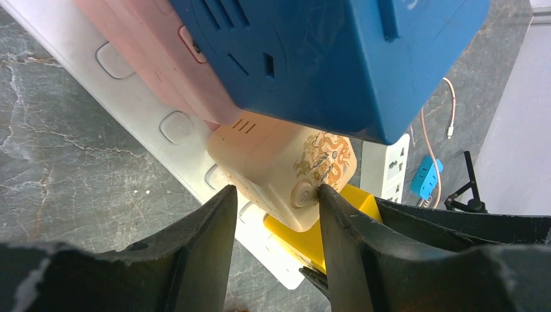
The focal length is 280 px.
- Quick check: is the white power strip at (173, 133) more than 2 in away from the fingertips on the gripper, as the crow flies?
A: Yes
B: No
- A
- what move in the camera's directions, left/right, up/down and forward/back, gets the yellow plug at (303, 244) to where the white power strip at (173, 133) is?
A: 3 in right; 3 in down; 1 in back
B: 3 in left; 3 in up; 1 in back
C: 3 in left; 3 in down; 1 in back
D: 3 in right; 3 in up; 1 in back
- B
